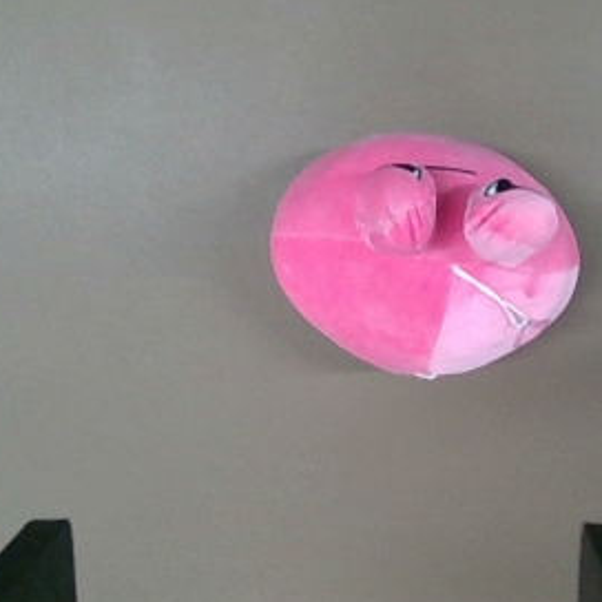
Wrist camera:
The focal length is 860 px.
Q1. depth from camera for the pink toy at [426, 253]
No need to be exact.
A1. Roughly 0.46 m from the viewpoint.

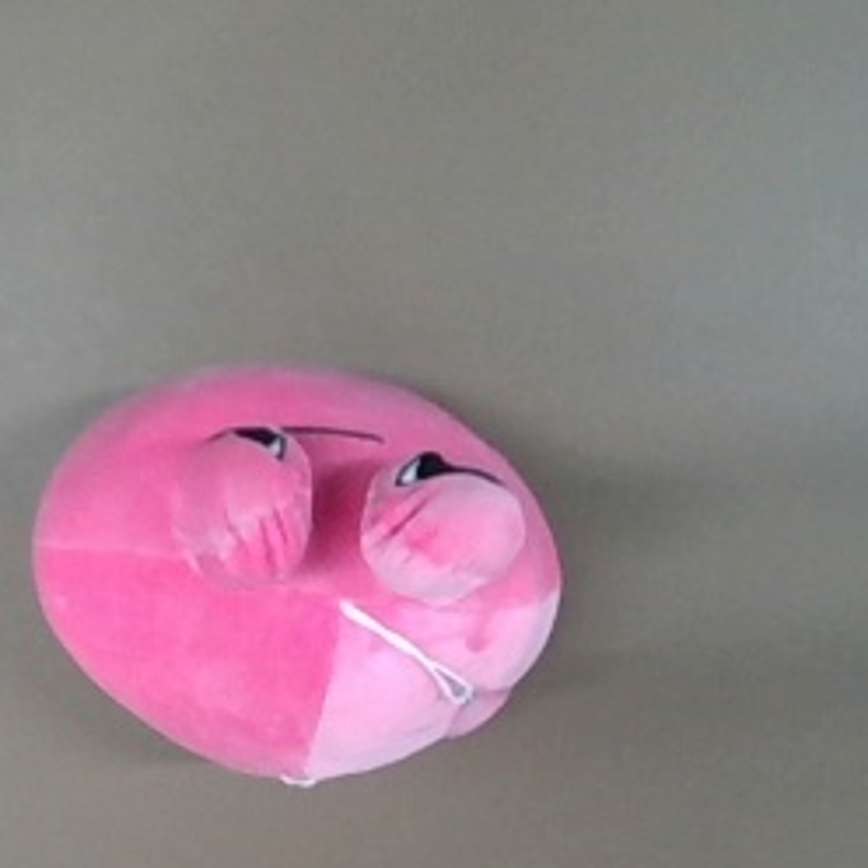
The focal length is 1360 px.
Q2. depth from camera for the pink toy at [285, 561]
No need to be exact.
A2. Roughly 0.39 m from the viewpoint.

